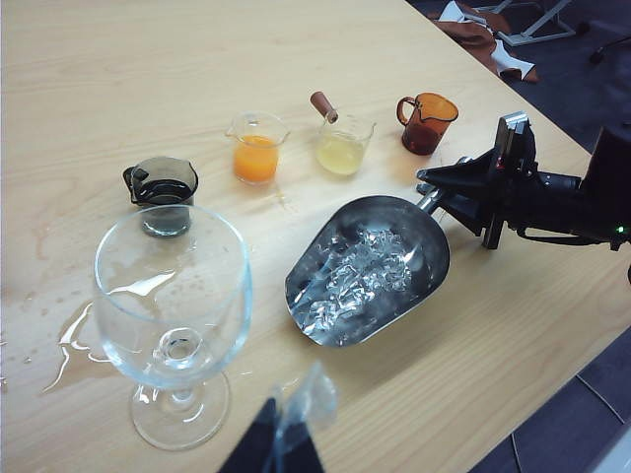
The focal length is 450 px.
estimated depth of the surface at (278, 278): 445 mm
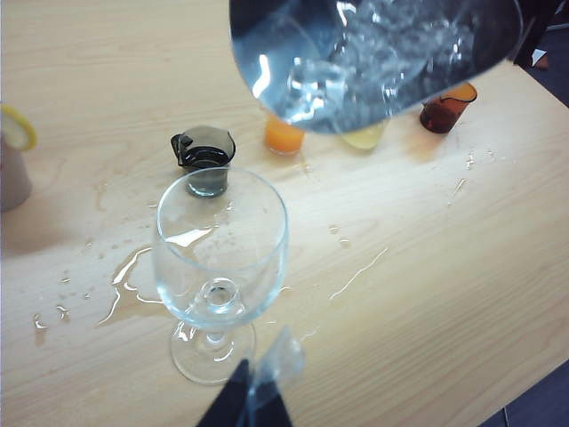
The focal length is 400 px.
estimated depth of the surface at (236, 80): 579 mm
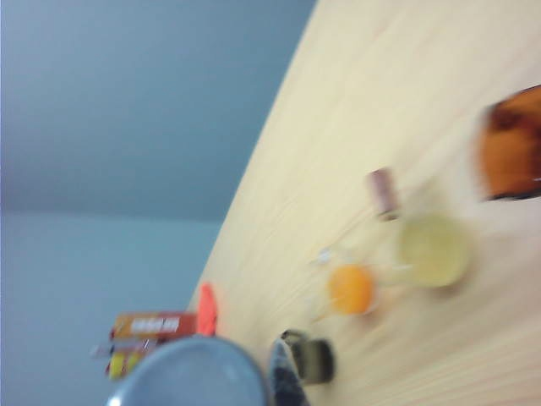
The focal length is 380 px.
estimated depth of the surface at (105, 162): 2229 mm
